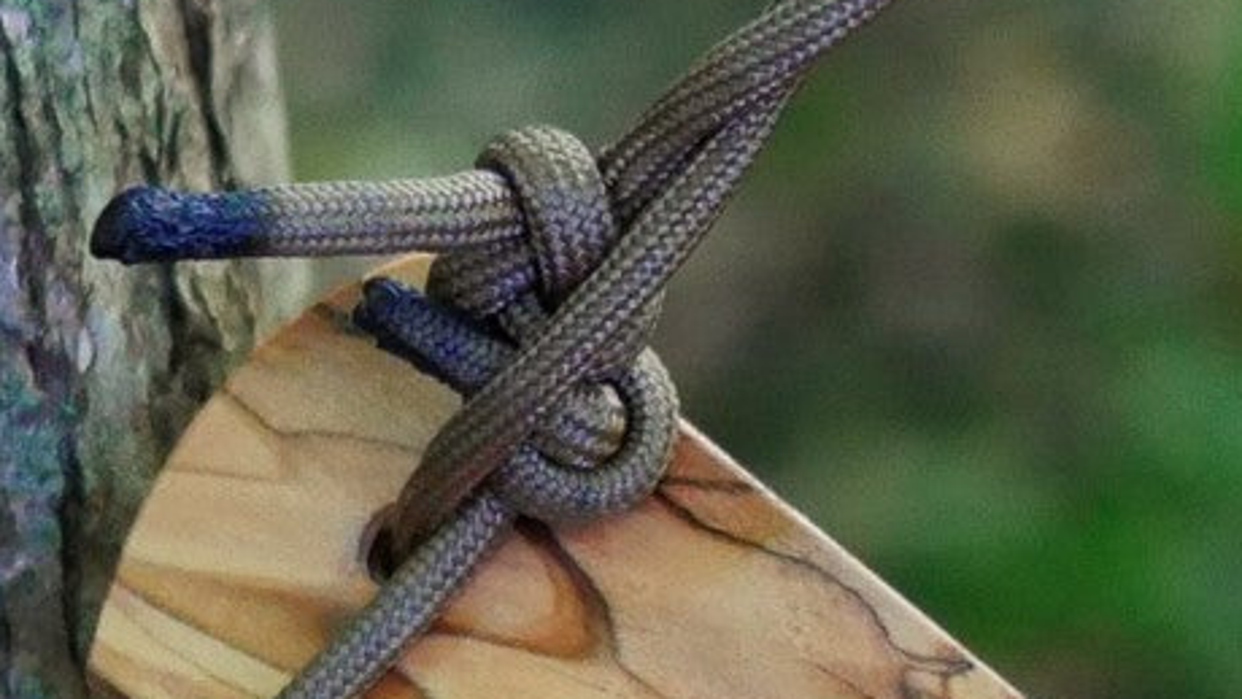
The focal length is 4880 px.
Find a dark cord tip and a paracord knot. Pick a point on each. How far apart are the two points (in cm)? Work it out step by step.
Dark cord tip: at (174, 225), depth ≈ 25.0 cm
Paracord knot: at (530, 300), depth ≈ 25.9 cm
Offset across the image ≈ 1.8 cm
Depth offset = 25.9 − 25.0 = 0.9 cm
Total distance = √(offset across the image² + depth offset²) = √(1.8² + 0.9²) = 2.0 cm
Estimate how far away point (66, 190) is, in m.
0.273
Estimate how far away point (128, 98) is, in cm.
27.6
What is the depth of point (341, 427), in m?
0.265
